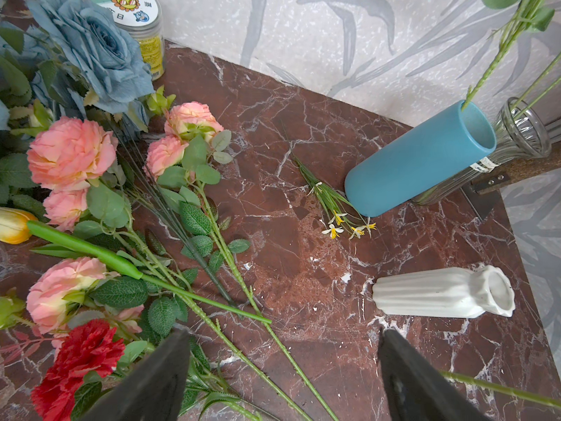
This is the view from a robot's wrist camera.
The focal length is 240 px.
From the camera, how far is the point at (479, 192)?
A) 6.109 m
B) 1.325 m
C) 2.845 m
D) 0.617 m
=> D)
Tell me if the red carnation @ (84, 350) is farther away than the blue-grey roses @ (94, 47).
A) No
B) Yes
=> A)
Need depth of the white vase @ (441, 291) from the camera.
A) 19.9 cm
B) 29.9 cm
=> B)
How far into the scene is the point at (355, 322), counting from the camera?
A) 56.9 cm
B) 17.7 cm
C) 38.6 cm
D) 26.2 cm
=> C)
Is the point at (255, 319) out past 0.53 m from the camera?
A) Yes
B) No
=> B)
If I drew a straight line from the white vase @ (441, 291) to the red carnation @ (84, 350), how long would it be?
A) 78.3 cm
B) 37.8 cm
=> B)
